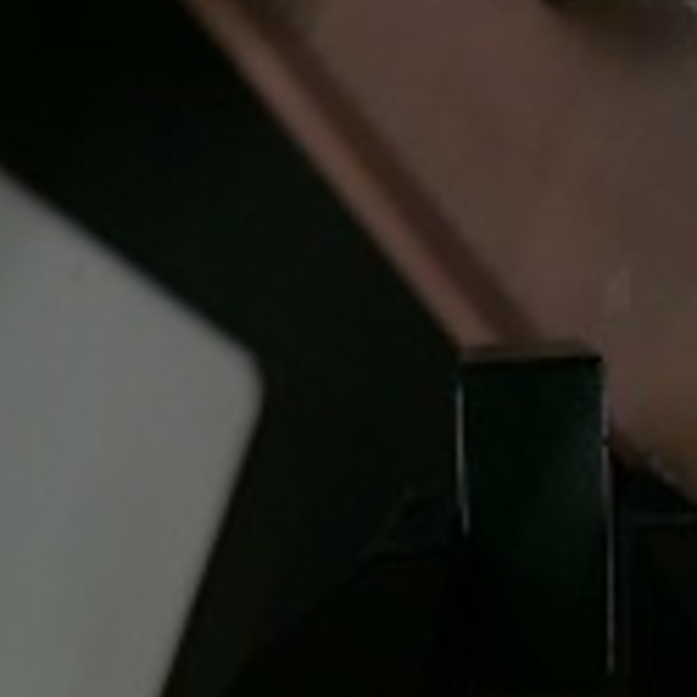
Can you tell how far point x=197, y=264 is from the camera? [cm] 22.3 centimetres
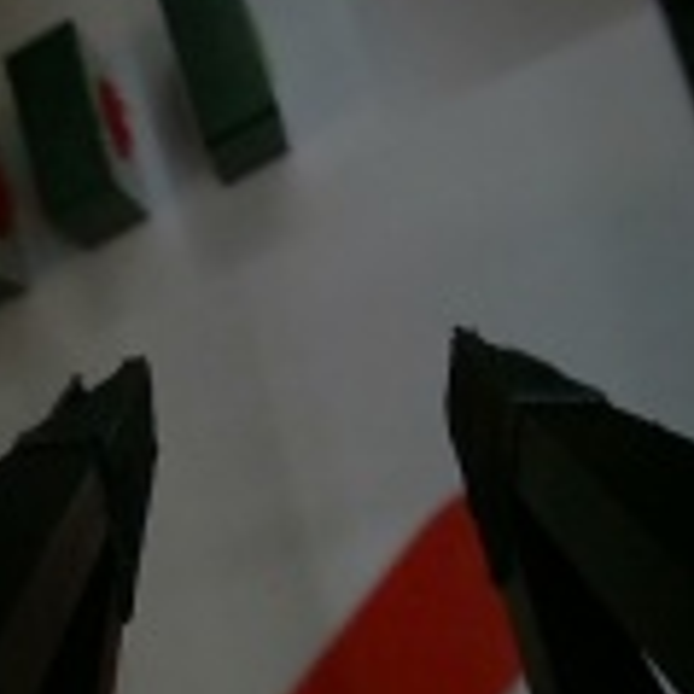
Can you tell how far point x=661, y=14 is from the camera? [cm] 26.4 centimetres
